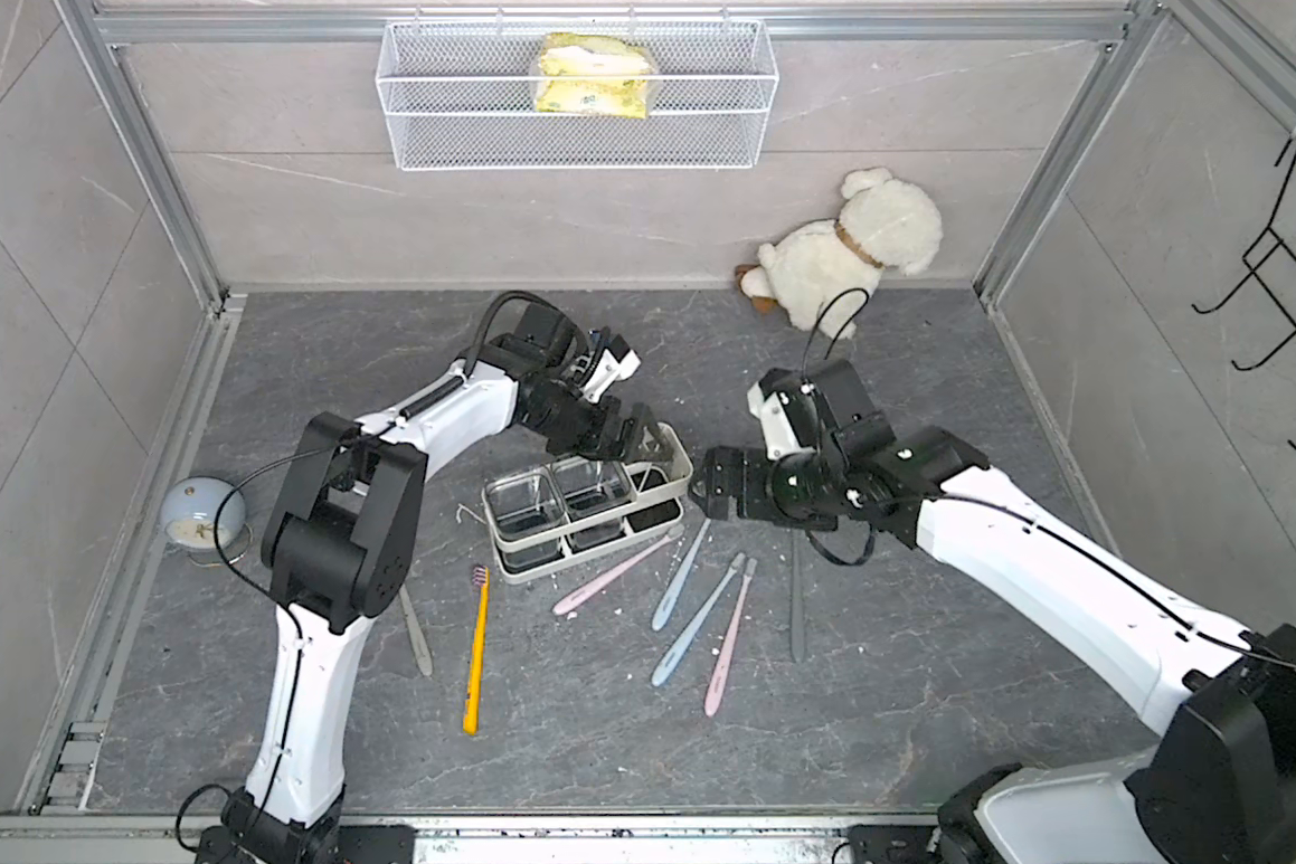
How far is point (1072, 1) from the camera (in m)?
0.934
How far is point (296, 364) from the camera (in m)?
1.142
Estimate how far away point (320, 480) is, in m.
0.582
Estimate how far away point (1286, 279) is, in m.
0.766
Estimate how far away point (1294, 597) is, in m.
0.773
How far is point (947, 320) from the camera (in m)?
1.196
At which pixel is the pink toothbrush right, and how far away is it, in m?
(721, 657), 0.876 m
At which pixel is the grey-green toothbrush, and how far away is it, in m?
(416, 629), 0.894 m
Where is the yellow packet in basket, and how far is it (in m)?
(587, 74), 0.891 m
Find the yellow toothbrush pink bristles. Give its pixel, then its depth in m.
(471, 722), 0.832 m
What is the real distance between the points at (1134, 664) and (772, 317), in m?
0.766
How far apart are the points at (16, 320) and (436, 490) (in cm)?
48.7
